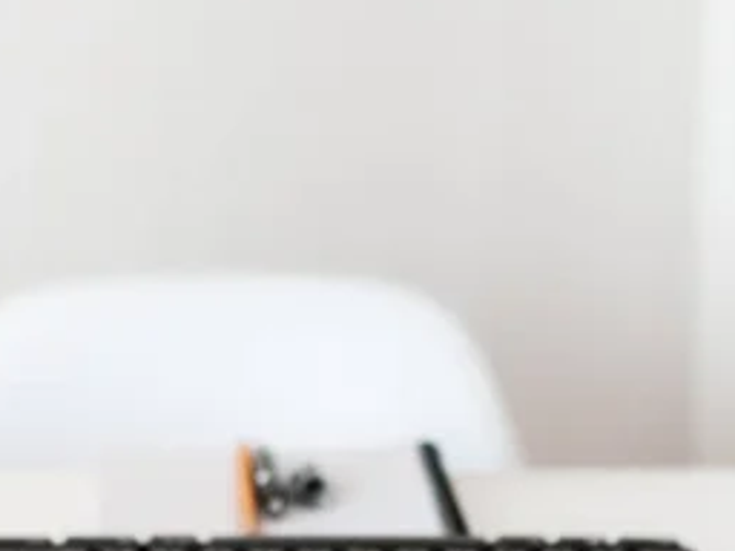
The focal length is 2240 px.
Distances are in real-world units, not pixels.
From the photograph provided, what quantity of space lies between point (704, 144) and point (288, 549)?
4.79 ft

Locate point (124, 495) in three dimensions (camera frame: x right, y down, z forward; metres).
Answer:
(-0.15, 0.14, 1.39)

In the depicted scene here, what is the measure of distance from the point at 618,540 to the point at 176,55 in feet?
4.29

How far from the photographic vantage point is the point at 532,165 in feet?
8.15

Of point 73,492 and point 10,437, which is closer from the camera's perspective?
point 73,492

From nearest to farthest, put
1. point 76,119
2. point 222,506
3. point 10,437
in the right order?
point 222,506 → point 10,437 → point 76,119

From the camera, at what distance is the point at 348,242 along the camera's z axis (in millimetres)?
2462

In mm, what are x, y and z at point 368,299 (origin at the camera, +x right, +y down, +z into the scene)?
(1, 19, 1745)

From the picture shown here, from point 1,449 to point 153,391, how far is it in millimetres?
126

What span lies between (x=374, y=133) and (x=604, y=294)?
327mm

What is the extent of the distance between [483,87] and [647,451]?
18.6 inches

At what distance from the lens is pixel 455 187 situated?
8.10 feet

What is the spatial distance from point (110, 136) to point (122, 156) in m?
0.02

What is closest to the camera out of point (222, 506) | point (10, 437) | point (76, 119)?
point (222, 506)

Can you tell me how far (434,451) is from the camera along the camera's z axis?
4.83 ft

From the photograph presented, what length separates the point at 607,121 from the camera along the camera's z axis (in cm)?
250

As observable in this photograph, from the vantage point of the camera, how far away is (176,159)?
241cm

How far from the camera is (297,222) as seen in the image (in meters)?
2.45

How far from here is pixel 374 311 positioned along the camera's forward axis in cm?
174

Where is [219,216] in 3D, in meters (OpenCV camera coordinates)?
(-0.16, -0.06, 2.43)

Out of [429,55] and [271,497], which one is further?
[429,55]

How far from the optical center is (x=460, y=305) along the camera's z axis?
2493mm

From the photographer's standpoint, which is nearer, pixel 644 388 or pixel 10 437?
pixel 10 437
